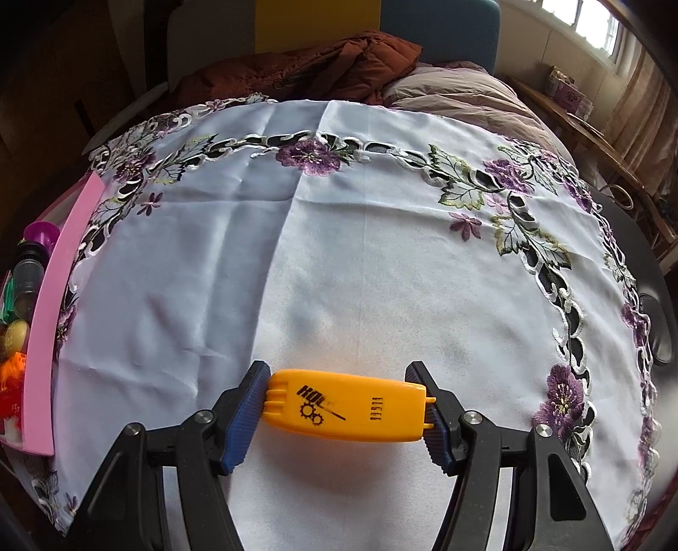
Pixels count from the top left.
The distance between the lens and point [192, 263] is 0.152 meters.
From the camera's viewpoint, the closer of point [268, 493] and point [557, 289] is point [268, 493].
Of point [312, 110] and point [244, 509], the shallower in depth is point [244, 509].
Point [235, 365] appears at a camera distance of 0.125 meters.
